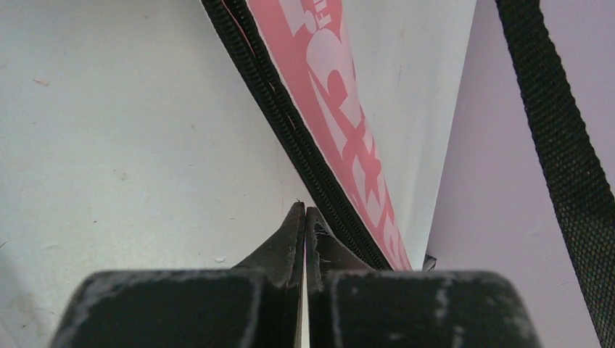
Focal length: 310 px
Between the point at (x=85, y=127) and the point at (x=254, y=143), the one lying at greater depth is the point at (x=254, y=143).
The distance between the lens and the point at (x=25, y=302) is 14.4 centimetres.
From the viewpoint of this photo, the point at (x=206, y=128) is 19.5 centimetres away.
Along the camera's viewing axis, the point at (x=511, y=258) is 62.5 centimetres out.
In this image, the depth of the point at (x=203, y=262) is roughly 21.8 centimetres.
The real-world distance between the point at (x=85, y=127) and the point at (x=25, y=302) is approximately 8.6 centimetres.
